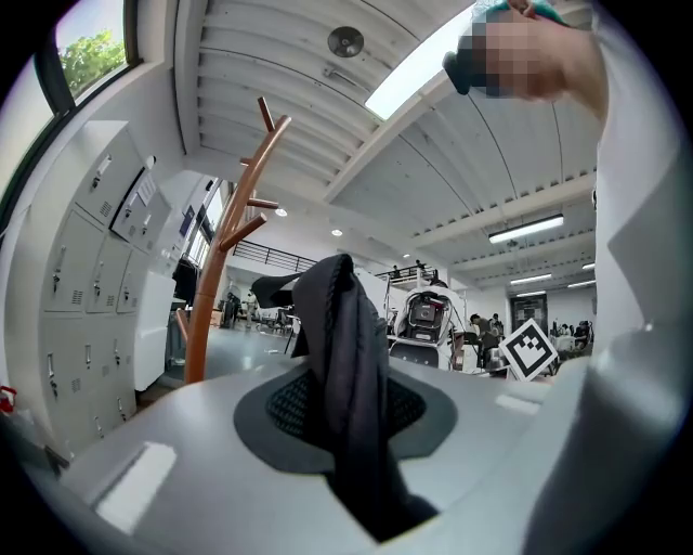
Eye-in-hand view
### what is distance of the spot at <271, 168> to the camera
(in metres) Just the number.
1.710

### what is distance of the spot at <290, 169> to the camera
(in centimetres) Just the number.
182.0

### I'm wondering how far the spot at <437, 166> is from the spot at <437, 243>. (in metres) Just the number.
1.977

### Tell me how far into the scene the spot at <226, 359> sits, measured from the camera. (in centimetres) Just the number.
208.3

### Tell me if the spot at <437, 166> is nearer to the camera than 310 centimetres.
yes

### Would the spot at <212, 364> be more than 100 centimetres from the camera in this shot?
yes

